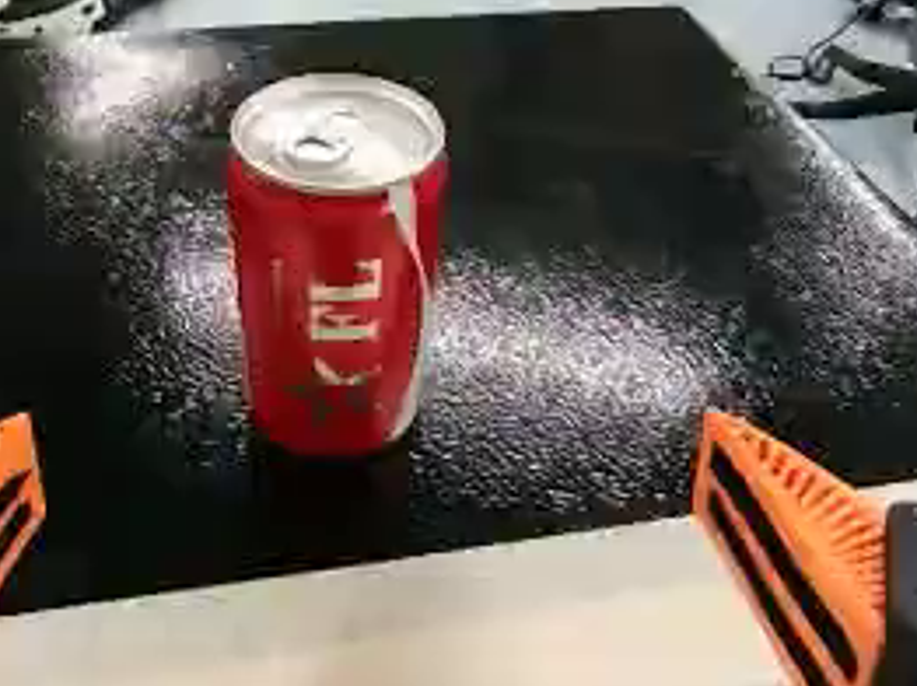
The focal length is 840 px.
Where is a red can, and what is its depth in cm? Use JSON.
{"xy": [337, 155], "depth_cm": 20.9}
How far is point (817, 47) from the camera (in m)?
2.266
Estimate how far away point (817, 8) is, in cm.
247.5
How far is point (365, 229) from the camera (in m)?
0.207
